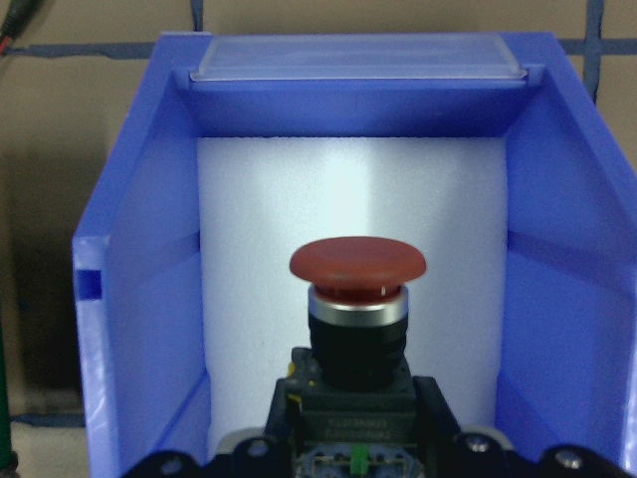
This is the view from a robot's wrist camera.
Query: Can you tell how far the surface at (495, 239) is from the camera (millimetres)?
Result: Approx. 260 mm.
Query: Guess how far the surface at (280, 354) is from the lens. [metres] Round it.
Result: Approx. 0.27 m.
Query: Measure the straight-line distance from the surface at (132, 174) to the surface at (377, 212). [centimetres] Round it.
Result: Approx. 13 cm.
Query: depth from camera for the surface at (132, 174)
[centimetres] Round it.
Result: Approx. 18 cm.
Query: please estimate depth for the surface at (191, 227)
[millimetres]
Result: Approx. 247 mm.
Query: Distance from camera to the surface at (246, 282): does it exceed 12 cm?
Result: Yes.
